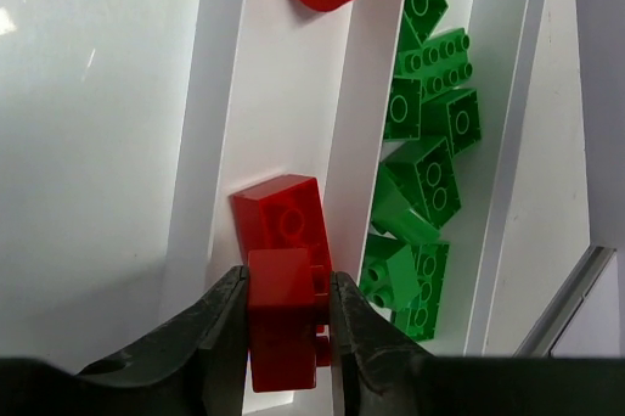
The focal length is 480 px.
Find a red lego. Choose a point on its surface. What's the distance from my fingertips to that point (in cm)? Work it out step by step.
Where the fingertips would meet: pixel (291, 281), depth ≈ 14.9 cm
Red lego: pixel (281, 296), depth ≈ 13.4 cm
Ahead = object depth - fingertip depth = 13.4 - 14.9 = -1.5 cm
Right of the fingertips ≈ -0.2 cm
Down from the fingertips ≈ 0.3 cm
Distance = √(ahead² + right² + down²) = √((-1.5)² + (-0.2)² + 0.3²) = 1.5 cm
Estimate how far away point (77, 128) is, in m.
0.161
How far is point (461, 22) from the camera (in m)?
0.293
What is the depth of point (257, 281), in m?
0.140
